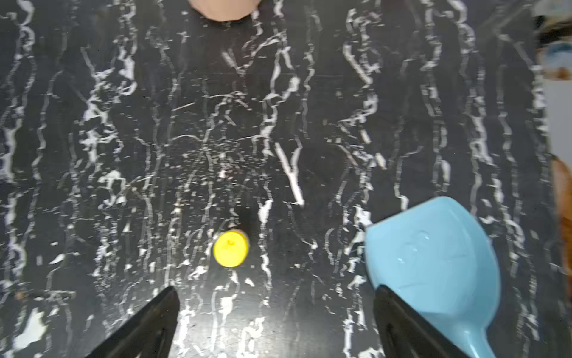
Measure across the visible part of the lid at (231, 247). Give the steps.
True size ≈ 3.4 cm
Edge pixels: (217, 238), (245, 257)
Size in the image = √((245 − 217)² + (257 − 238)²) = 34 px
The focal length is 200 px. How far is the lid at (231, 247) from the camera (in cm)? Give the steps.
Distance from the camera = focal length × true size / size in the image = 200 × 3.4 / 34 = 20.0 cm
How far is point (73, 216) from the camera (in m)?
0.24
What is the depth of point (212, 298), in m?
0.23
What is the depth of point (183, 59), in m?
0.27
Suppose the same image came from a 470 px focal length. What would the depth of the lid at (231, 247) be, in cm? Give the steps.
Distance from the camera = focal length × true size / size in the image = 470 × 3.4 / 34 = 47.0 cm
